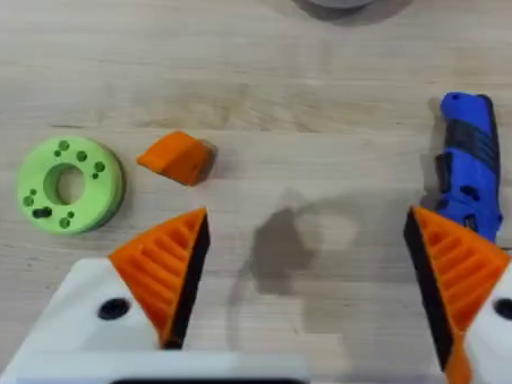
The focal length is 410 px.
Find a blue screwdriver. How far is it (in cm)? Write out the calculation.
Location: (469, 164)
Opposite edges: (435, 166), (499, 167)
Apparent size = √((499 − 435)² + (167 − 166)²) = 64 px
Real size ≈ 5.2 cm
Distance from the camera = focal length × real size / apparent size = 410 × 5.2 / 64 = 33.3 cm
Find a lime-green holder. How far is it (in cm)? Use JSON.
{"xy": [69, 185], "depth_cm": 38.5}
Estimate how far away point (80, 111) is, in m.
0.393
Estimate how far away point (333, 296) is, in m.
0.375
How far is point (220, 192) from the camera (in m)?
0.384
